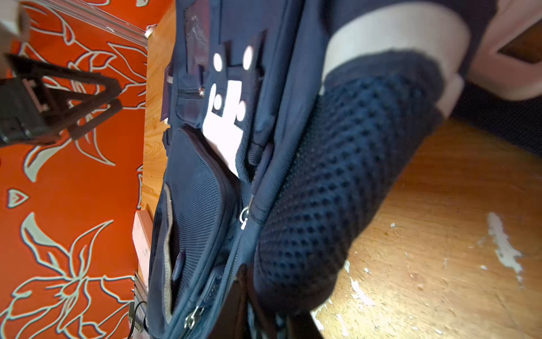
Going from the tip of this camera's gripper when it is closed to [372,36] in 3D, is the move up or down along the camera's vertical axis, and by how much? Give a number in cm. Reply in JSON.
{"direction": "up", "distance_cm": 8.4}

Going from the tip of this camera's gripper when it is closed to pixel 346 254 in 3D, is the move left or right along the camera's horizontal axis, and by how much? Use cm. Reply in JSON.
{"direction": "right", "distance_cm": 3.1}

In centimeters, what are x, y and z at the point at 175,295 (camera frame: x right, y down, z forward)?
(-8.3, 11.6, 17.8)

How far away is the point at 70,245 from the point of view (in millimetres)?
532

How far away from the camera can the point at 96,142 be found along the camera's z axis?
57.1 cm

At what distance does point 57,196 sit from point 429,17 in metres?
0.773

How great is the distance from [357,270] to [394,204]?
58mm

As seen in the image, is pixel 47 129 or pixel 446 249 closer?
pixel 446 249

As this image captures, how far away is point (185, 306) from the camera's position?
6.29 inches

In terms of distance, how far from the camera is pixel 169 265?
7.53 inches

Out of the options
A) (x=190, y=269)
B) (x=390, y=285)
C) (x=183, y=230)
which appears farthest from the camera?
(x=183, y=230)

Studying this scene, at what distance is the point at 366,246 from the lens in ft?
0.486

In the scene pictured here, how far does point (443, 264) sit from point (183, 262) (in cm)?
19.9

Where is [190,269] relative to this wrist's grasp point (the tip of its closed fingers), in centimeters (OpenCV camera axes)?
(-6.4, 3.7, 7.2)

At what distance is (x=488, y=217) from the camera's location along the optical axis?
10.6cm

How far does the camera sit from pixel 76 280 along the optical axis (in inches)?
21.24

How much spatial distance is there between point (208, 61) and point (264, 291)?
203 mm

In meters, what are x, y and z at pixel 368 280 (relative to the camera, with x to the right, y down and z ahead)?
(0.080, 0.084, 0.146)

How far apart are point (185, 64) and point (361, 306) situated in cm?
32.5

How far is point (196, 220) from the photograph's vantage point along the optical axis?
0.576 feet

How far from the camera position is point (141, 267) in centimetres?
47.3

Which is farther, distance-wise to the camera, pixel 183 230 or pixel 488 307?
pixel 183 230

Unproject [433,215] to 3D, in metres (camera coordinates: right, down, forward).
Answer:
(0.108, 0.032, 0.122)

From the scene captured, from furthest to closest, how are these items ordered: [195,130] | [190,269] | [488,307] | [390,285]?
[195,130] > [190,269] > [390,285] > [488,307]

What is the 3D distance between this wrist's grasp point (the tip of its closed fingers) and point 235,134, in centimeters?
8.7

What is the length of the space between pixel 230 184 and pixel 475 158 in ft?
0.507
